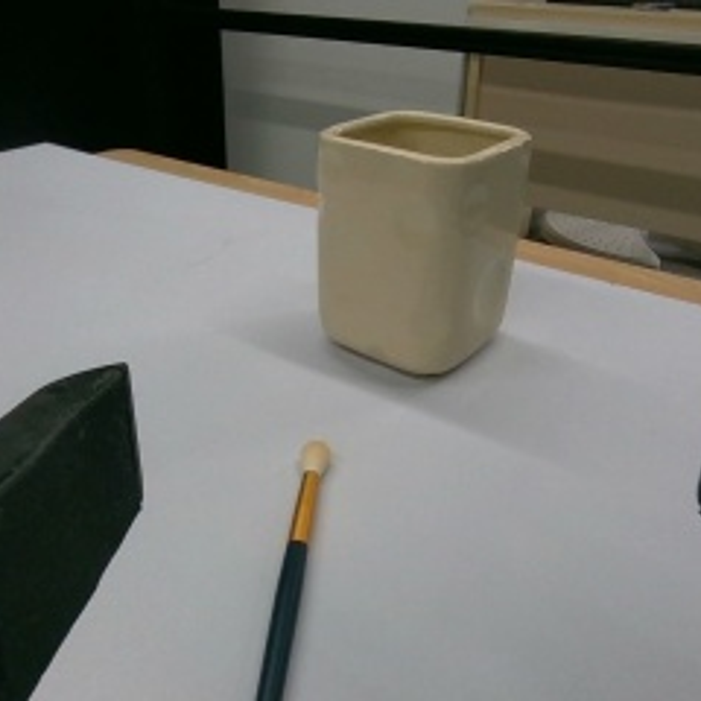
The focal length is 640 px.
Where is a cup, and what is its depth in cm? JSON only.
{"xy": [419, 243], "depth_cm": 26.7}
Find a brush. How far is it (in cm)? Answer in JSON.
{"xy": [287, 582], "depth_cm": 19.8}
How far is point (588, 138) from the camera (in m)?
1.365
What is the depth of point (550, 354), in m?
0.332
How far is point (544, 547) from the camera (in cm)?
21.8
